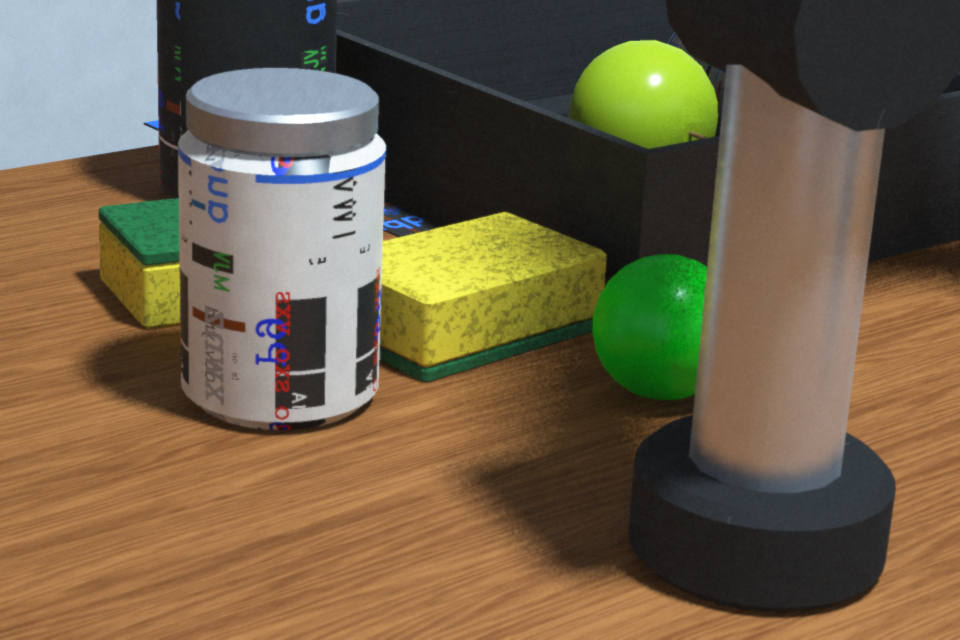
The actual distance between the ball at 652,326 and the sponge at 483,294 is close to 77 millimeters.
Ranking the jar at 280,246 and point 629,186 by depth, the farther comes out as point 629,186.
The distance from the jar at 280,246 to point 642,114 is 313 millimeters.
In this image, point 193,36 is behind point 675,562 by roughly 288 millimeters.
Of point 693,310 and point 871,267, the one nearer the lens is point 693,310.
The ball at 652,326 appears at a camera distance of 726 millimeters.
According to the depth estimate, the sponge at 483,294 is 769 millimeters from the camera.
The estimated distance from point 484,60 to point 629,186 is 319 millimeters.
